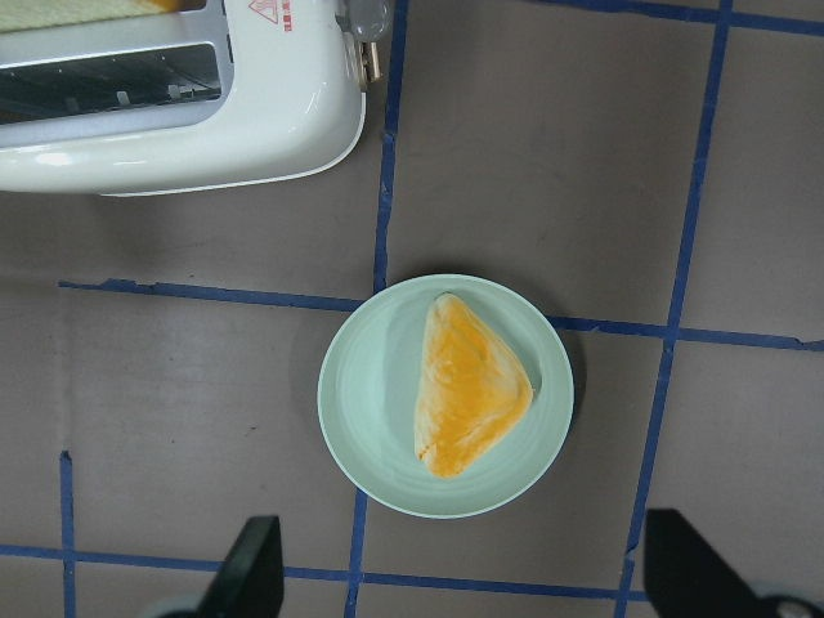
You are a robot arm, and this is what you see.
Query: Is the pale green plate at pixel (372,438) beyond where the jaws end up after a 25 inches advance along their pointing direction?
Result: No
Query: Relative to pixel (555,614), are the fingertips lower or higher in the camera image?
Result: Higher
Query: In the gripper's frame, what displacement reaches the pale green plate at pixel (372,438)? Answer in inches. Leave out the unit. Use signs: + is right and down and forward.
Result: (-1.9, 3.1, 12.7)
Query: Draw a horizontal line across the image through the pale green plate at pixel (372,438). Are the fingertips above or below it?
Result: Below
